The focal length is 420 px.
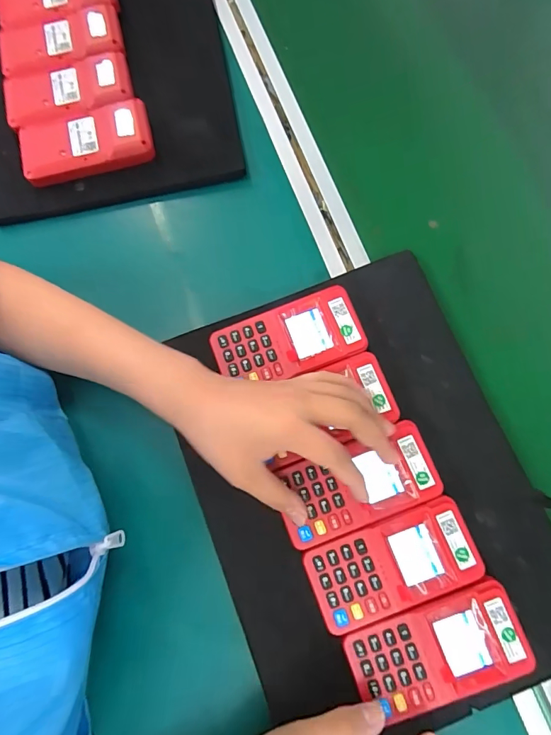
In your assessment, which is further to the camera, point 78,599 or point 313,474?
point 313,474

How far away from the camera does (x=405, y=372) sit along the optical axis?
364 millimetres

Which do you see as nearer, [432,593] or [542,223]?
[432,593]

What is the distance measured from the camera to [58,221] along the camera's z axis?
42.0cm

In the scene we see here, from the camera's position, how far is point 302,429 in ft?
0.90

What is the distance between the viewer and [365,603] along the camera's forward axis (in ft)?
1.00

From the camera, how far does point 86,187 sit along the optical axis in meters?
0.41

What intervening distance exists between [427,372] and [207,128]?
0.32m

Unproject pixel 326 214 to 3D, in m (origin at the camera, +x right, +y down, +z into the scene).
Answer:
(0.051, -0.151, 0.419)

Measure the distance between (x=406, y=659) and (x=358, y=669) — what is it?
3.5 centimetres

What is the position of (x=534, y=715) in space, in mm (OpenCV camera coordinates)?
(195, 262, 318)

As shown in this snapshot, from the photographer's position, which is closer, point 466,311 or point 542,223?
point 542,223

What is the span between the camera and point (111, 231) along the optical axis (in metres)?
0.43

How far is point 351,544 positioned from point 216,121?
40.2 centimetres

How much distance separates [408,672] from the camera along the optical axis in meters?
0.29

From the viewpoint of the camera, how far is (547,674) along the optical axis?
30.3 centimetres

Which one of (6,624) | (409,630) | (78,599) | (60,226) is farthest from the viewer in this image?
(60,226)

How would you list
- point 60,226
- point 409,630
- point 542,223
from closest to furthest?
point 409,630
point 60,226
point 542,223

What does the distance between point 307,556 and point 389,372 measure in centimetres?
16.5

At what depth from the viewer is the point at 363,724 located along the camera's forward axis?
0.27 m

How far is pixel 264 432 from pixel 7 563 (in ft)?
0.50

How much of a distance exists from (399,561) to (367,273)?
0.24 meters

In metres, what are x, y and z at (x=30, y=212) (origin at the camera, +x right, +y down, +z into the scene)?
(-0.235, -0.150, 0.406)
